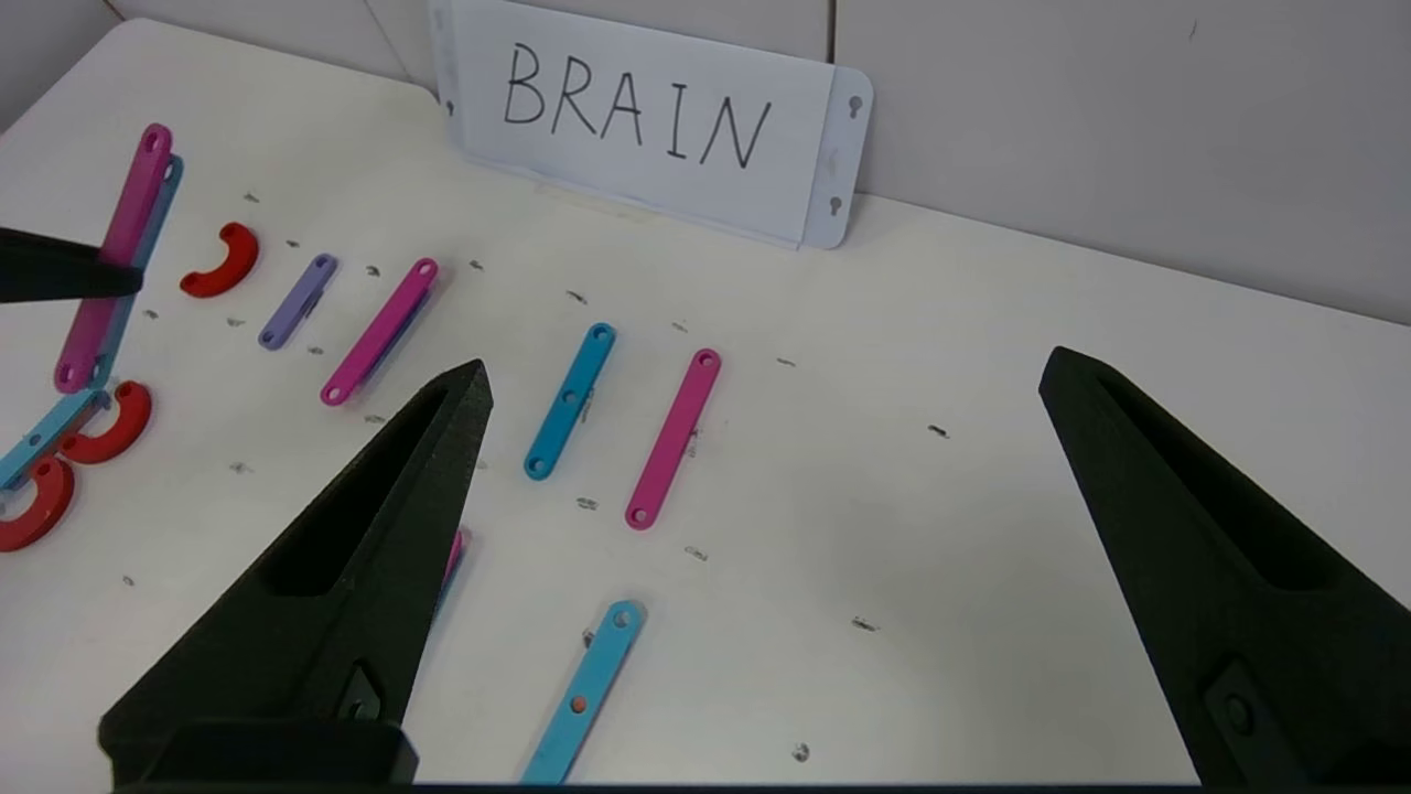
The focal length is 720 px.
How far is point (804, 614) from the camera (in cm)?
40.7
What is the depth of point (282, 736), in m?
0.070
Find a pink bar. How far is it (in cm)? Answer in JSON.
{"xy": [658, 472], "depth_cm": 44.8}
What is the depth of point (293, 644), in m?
0.080
